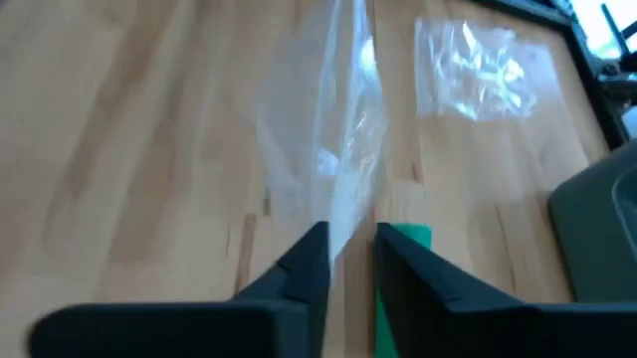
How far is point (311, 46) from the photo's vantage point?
36.2cm

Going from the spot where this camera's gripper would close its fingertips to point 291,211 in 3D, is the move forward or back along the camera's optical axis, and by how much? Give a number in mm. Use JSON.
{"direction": "forward", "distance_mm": 166}

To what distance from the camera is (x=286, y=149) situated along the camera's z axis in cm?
29.9

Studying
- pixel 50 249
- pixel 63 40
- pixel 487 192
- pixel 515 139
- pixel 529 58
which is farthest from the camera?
pixel 529 58

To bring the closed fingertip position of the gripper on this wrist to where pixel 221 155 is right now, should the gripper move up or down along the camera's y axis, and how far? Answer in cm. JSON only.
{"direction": "up", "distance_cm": 3.9}

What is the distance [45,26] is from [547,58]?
2.108ft

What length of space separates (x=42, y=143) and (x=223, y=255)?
0.158 metres

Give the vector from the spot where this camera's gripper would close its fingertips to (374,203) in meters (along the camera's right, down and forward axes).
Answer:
(0.036, 0.004, 0.194)

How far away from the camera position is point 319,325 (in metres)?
0.076

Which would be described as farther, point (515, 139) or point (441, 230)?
point (515, 139)

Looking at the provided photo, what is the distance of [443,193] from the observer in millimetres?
333

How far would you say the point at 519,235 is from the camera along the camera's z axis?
1.119 feet

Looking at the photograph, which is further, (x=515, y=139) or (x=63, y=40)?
(x=515, y=139)

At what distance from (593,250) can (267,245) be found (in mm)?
309

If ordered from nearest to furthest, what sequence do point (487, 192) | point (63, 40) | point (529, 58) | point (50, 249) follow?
point (50, 249), point (63, 40), point (487, 192), point (529, 58)

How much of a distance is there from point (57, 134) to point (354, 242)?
0.250m

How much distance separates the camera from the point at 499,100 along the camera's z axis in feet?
1.390

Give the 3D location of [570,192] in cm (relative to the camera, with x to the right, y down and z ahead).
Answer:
(26.5, 1.4, 34.3)

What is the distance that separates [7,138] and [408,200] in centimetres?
32.9

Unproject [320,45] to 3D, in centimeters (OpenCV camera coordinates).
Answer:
(-0.4, -15.4, 36.7)

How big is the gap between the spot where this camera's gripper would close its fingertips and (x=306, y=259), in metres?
0.036

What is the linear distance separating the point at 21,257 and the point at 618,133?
673 mm

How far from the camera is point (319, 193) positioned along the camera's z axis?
291 millimetres

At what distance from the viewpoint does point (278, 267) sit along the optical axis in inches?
2.85

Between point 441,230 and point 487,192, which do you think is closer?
point 441,230

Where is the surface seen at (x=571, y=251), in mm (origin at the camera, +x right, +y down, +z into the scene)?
(256, 74, 330)

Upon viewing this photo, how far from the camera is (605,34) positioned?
0.565m
